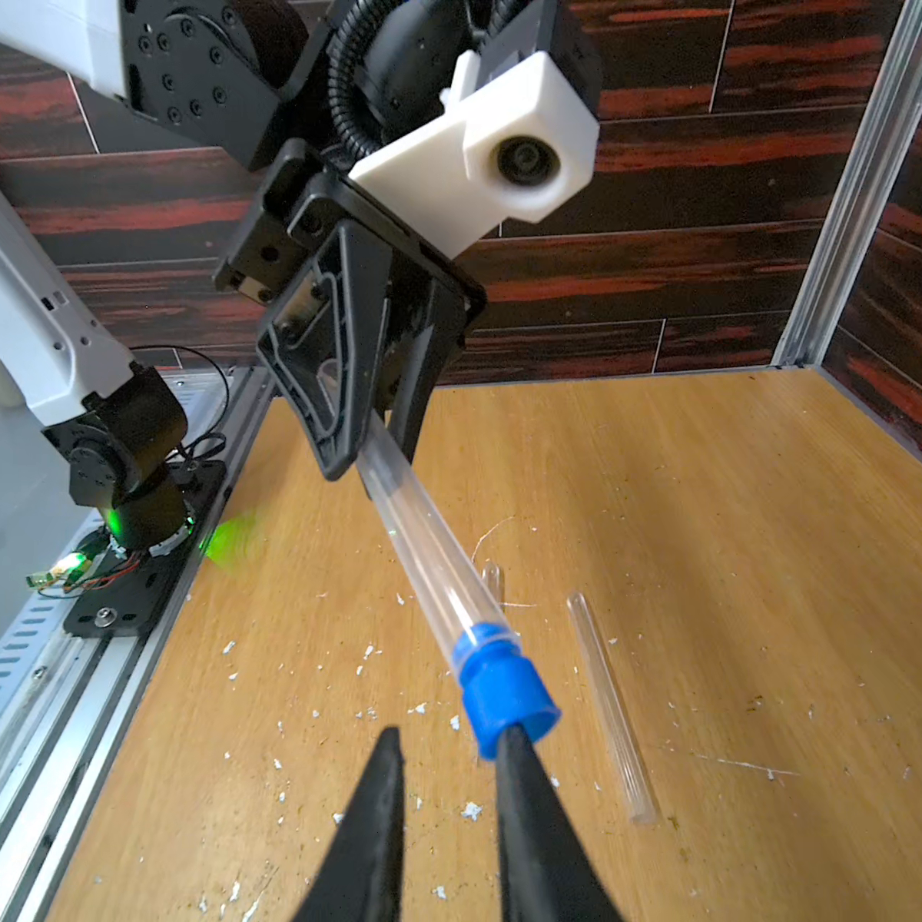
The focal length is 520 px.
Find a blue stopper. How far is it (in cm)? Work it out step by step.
Location: (504, 694)
Edge pixels: (463, 702), (536, 670)
Apparent size = √((536 - 463)² + (702 - 670)²) = 80 px
Actual size ≈ 1.5 cm
Depth = focal length · actual size / apparent size = 520 · 1.5 / 80 = 9.8 cm
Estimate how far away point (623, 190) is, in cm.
62.1
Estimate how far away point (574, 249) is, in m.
0.658
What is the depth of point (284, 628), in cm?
41.6
